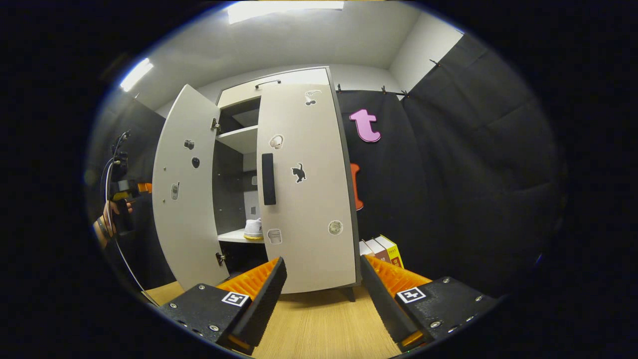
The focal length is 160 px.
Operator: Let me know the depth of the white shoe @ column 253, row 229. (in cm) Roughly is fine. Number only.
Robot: 48
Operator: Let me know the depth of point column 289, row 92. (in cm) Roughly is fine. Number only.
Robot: 51
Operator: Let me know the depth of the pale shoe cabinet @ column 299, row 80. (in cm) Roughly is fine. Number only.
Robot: 53
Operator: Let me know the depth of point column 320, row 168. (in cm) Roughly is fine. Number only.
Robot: 46
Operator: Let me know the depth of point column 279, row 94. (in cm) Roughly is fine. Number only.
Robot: 51
